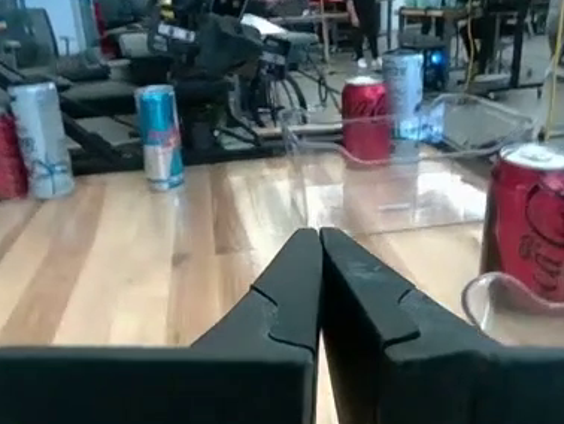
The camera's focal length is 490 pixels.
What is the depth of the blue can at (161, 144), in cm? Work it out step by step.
True size ~ 13.8 cm
Edge pixels: (153, 85), (167, 188)
Apparent size = sqrt((167 - 153)**2 + (188 - 85)**2) = 104 px
Distance from the camera = focal length * true size / apparent size = 490 * 13.8 / 104 = 65.0 cm
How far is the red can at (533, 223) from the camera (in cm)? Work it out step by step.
True size ~ 10.3 cm
Edge pixels: (525, 285), (544, 145)
Apparent size = sqrt((544 - 525)**2 + (285 - 145)**2) = 141 px
Distance from the camera = focal length * true size / apparent size = 490 * 10.3 / 141 = 35.8 cm
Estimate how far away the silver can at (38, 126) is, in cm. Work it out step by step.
True size ~ 15.2 cm
Edge pixels: (31, 84), (52, 197)
Apparent size = sqrt((52 - 31)**2 + (197 - 84)**2) = 115 px
Distance from the camera = focal length * true size / apparent size = 490 * 15.2 / 115 = 64.8 cm
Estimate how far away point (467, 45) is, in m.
4.70
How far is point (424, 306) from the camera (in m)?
0.07
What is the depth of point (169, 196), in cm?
64.5
